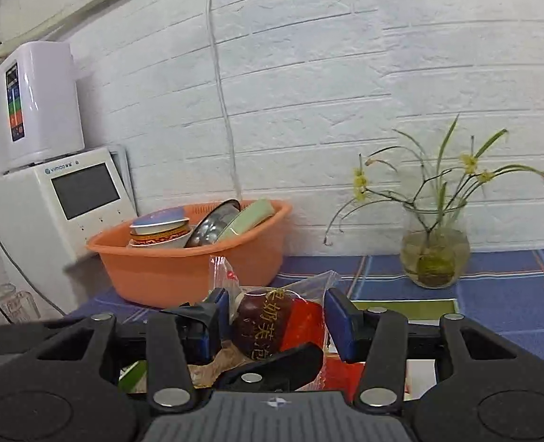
At what distance from the camera does pixel <489, 265> appear? Answer in a sentence.
The camera is separated from pixel <489, 265> by 19.0 inches.
At what distance from the camera does pixel <500, 91> appear? Answer in a sentence.
The camera is separated from pixel <500, 91> by 17.7 inches.
At what distance from the camera does pixel <69, 293> appear? Answer in a sentence.
The camera is separated from pixel <69, 293> by 26.4 inches.
At what distance from the camera does pixel <40, 332> appear? Answer in a sentence.
The camera is separated from pixel <40, 332> by 5.1 inches.
At what distance from the camera does pixel <111, 191> appear? Answer in a sentence.
The camera is separated from pixel <111, 191> by 29.7 inches.
At what distance from the camera does pixel <434, 195> appear? Answer in a sentence.
The camera is separated from pixel <434, 195> by 18.4 inches.
